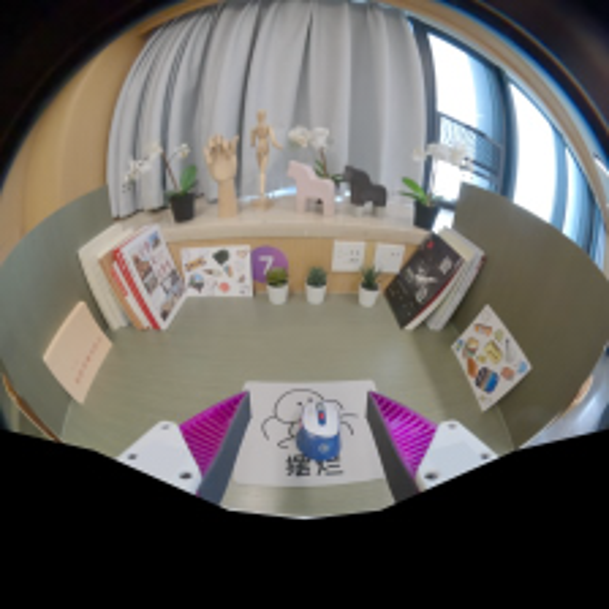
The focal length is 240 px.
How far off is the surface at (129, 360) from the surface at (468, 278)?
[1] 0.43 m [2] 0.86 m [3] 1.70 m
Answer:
2
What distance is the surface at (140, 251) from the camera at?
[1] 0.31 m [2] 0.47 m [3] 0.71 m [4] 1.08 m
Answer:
2
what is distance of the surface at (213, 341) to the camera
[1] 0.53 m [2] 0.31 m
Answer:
1
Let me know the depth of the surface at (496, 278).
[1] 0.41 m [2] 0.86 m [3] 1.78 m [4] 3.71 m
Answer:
1
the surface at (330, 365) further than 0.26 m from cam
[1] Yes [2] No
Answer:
1
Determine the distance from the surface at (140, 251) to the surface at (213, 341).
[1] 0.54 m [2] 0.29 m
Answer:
2
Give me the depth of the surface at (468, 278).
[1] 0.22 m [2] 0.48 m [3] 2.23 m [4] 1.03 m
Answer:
2
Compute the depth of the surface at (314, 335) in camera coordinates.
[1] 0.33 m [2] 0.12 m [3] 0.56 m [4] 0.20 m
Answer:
3
